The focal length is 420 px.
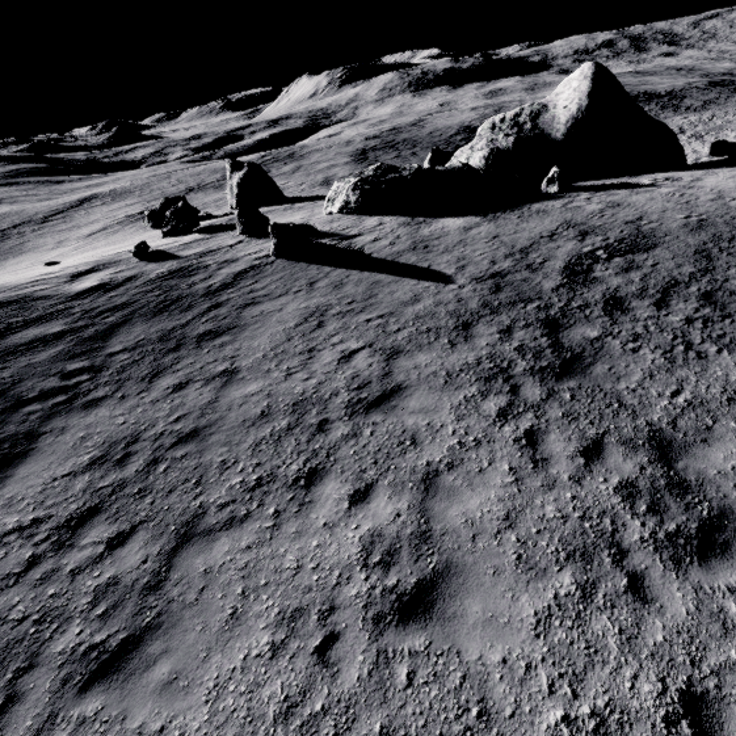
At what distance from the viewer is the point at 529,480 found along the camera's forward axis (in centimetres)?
703

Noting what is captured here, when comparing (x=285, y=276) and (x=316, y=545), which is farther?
(x=285, y=276)

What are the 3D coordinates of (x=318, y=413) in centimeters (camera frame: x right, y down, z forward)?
(-106, 97, 910)

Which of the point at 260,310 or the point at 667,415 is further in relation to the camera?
the point at 260,310

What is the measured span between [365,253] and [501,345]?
25.6ft

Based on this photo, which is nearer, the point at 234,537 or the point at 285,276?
the point at 234,537

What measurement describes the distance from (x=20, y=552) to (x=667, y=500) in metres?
10.6

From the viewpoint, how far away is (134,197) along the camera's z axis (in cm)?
6166

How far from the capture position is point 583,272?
12587 millimetres

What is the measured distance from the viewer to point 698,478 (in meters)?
6.58

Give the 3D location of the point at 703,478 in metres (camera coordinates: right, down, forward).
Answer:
(5.33, 1.74, 6.57)

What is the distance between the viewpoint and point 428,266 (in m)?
14.3

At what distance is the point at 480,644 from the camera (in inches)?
207

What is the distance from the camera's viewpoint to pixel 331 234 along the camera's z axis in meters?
19.0

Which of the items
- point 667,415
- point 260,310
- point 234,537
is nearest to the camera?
point 234,537

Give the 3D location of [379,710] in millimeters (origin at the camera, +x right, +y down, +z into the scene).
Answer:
(142, 3906, 4911)

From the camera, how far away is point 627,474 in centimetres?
684

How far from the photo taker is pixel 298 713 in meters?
5.02

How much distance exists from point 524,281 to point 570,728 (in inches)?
421

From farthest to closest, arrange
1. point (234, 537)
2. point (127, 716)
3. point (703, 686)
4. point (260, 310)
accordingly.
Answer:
point (260, 310) > point (234, 537) > point (127, 716) > point (703, 686)

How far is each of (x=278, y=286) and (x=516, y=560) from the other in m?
11.4

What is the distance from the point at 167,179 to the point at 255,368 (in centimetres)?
7186

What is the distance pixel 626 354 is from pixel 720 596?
5.24m
